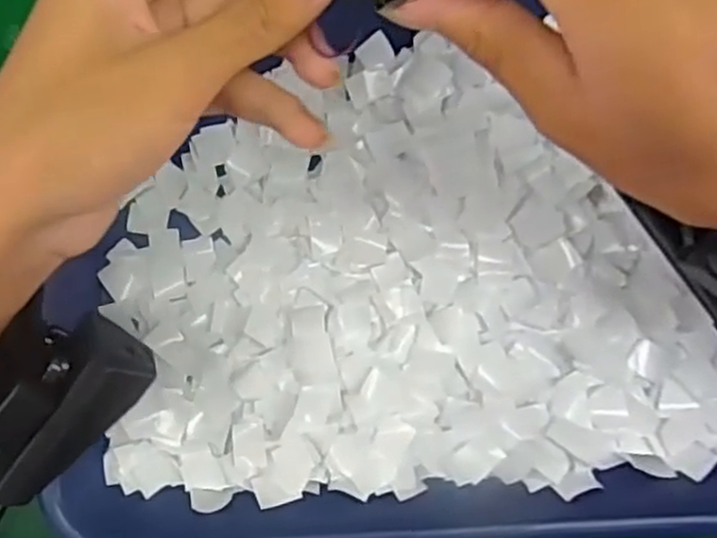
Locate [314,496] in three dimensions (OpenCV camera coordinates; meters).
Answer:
(-0.021, 0.104, 0.339)

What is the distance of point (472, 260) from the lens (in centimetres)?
35.5

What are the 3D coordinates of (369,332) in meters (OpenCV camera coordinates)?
(0.003, 0.030, 0.353)

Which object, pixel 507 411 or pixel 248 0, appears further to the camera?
pixel 507 411

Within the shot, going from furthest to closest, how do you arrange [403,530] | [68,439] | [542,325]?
[542,325] → [403,530] → [68,439]

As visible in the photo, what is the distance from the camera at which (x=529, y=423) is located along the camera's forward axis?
1.165 ft

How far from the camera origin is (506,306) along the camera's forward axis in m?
0.356

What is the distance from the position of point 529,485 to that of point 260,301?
0.142m

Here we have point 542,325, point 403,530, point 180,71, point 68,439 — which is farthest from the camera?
point 542,325

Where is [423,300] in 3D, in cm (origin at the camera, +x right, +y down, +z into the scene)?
(2.7, 1.5, 35.5)

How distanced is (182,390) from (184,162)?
11.1 centimetres

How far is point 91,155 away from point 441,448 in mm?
220

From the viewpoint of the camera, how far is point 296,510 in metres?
0.334

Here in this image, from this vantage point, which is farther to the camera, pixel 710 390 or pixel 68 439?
pixel 710 390

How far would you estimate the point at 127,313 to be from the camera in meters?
0.348

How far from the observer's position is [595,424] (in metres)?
0.359

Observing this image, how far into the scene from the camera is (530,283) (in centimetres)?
35.7

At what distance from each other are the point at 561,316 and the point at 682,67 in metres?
0.189

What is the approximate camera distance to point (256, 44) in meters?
0.213

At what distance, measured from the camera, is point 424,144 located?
360 millimetres

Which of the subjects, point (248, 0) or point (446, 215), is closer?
point (248, 0)

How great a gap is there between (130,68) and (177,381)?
0.187 metres

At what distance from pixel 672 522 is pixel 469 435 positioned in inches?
3.19
